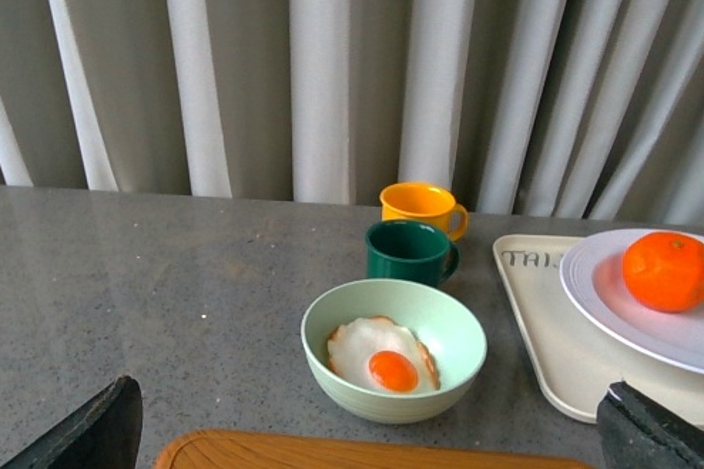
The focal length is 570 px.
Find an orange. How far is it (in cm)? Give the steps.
Position in the image: (667, 265)
Edges: (669, 231), (669, 311)
Size in the image = 311 - 231 = 80 px
Actual size ≈ 7.2 cm
Depth = focal length × actual size / size in the image = 570 × 7.2 / 80 = 51.3 cm
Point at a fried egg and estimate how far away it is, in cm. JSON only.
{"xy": [376, 354], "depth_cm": 43.4}
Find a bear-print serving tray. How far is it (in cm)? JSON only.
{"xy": [576, 358], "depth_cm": 47.2}
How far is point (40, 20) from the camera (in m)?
0.65
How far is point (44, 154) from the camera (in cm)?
73.4
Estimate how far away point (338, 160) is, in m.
0.67
